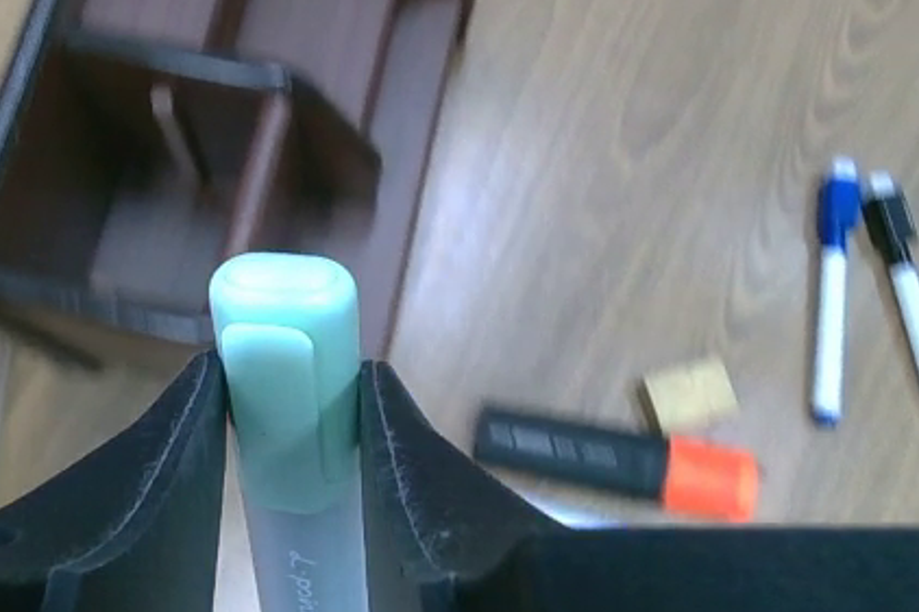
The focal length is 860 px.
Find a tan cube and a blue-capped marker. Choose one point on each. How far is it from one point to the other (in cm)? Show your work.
Tan cube: pixel (687, 390), depth ≈ 33.4 cm
Blue-capped marker: pixel (832, 286), depth ≈ 34.5 cm
Gap across the image ≈ 7.7 cm
Depth gap = 34.5 − 33.4 = 1.1 cm
Straight-line distance = √(gap across the image² + depth gap²) = √(7.7² + 1.1²) = 7.8 cm
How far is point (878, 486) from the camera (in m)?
0.33
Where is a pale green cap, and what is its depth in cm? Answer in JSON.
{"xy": [282, 312], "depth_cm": 13.1}
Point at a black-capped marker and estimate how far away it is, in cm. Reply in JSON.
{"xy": [915, 312], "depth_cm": 34.1}
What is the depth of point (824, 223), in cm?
35.4
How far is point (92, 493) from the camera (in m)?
0.09
